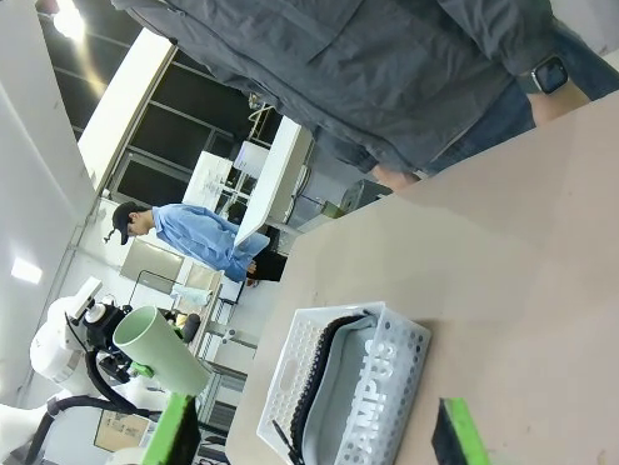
How far from the camera would you say the spot at (538,225) is? Answer in cm. Tell me briefly.
It's 39.8 cm away.
The spot at (16,354) or the spot at (598,378), which one's closer? Tell me briefly.
The spot at (598,378).
Next, the distance between the spot at (598,378) and the spot at (236,115). Answer in cm. Tell me briefly.
My estimate is 666.8 cm.
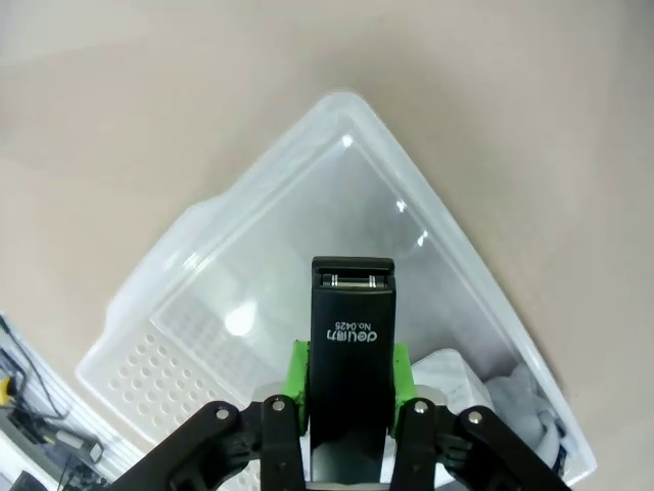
How far from the camera would you say the spot at (529,467) is? Answer in cm. Tell me briefly.
It's 7.1 cm away.
The spot at (276,401) or the spot at (173,84), which one's closer? Tell me briefly.
The spot at (276,401).
Next, the distance between the spot at (536,242) and the spot at (529,467). Answer in cm. Tell me briefly.
My estimate is 14.8 cm.
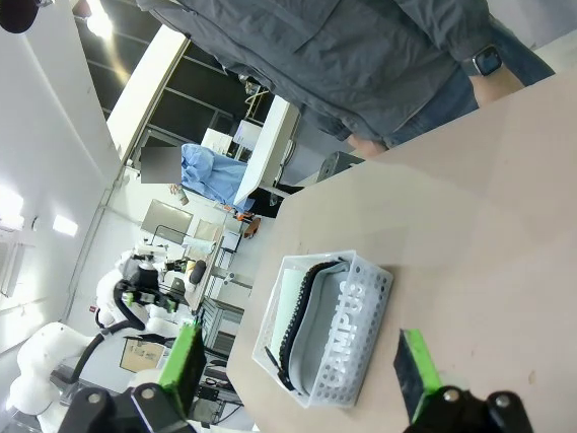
How far from the camera would you say the spot at (294,409) is? Answer in cm. Tell me briefly.
It's 67.9 cm away.
The spot at (531,31) or the spot at (269,408), which one's closer? Tell me briefly.
The spot at (269,408).
Next, the distance between the spot at (137,190) and the spot at (24,138). Answer in cm. Tell me briefly.
My estimate is 352.0 cm.
